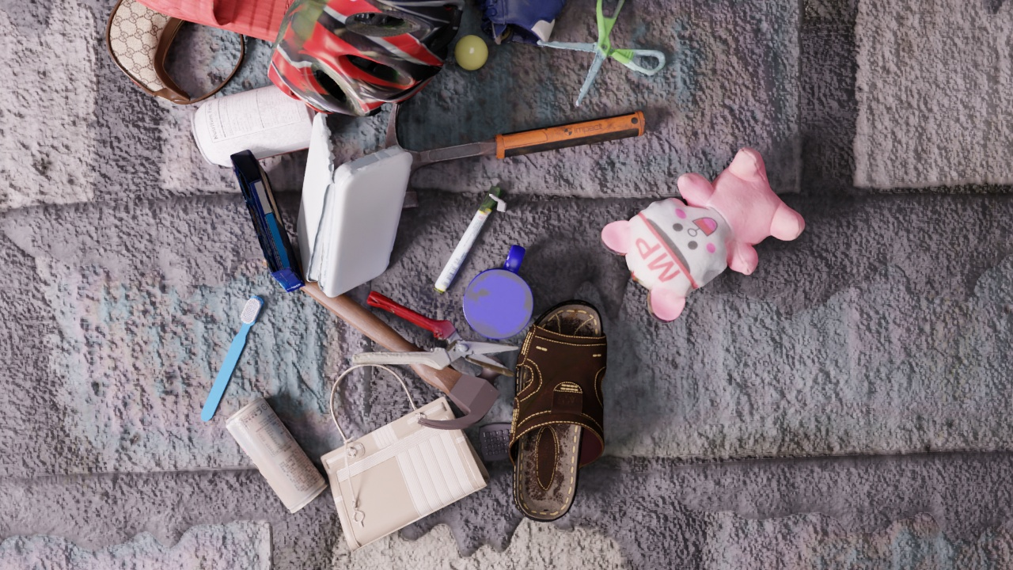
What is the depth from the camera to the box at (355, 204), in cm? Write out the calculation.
Edge pixels: (317, 114), (336, 296)
True span across the view ≈ 20.2 cm
Span in the image = √((336 - 317)² + (296 - 114)²) = 183 px
Focal length ≈ 730 px
Depth = focal length · true span / span in the image = 730 · 20.2 / 183 = 80.6 cm
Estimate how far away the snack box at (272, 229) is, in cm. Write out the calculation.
Edge pixels: (242, 151), (293, 291)
True span across the view ≈ 17.1 cm
Span in the image = √((293 - 242)² + (291 - 151)²) = 149 px
Depth = focal length · true span / span in the image = 730 · 17.1 / 149 = 83.8 cm
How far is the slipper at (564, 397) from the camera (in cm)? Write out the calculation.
Edge pixels: (561, 303), (554, 520)
True span across the view ≈ 25.8 cm
Span in the image = √((561 - 554)² + (520 - 303)²) = 217 px
Depth = focal length · true span / span in the image = 730 · 25.8 / 217 = 86.8 cm
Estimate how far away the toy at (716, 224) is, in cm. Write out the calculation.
Edge pixels: (633, 279), (771, 187)
True span across the view ≈ 19.6 cm
Span in the image = √((771 - 633)² + (279 - 187)²) = 166 px
Depth = focal length · true span / span in the image = 730 · 19.6 / 166 = 86.2 cm
